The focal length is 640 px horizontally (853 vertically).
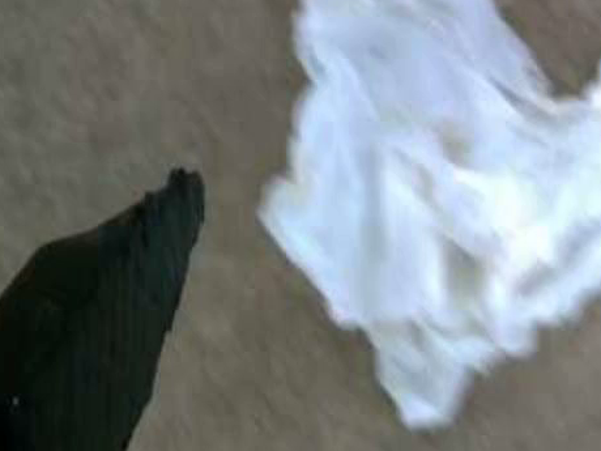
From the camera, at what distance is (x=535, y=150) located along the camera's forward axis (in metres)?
0.169

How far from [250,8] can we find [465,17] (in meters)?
0.065

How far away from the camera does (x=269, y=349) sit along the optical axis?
0.610 feet

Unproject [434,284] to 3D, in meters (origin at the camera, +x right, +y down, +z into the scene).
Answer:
(0.035, 0.011, 0.159)

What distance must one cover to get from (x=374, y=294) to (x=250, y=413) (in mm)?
51

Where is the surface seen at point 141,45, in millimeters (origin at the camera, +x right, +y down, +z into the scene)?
(-45, -41, 198)

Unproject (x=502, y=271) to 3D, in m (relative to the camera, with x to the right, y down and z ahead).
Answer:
(0.055, 0.009, 0.165)

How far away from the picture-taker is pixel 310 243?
0.514 feet

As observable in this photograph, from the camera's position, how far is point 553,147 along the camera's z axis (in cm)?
16.9

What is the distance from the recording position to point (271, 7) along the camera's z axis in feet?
0.637

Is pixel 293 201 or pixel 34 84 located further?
pixel 34 84

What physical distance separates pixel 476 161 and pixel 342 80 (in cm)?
3.9

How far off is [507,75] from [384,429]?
83 mm

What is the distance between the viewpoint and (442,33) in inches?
6.79

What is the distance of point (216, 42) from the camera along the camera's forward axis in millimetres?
195

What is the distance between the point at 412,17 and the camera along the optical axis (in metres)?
0.171

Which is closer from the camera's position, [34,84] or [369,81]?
[369,81]

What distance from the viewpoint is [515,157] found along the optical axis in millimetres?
168

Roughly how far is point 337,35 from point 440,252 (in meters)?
0.050

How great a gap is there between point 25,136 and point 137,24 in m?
0.040
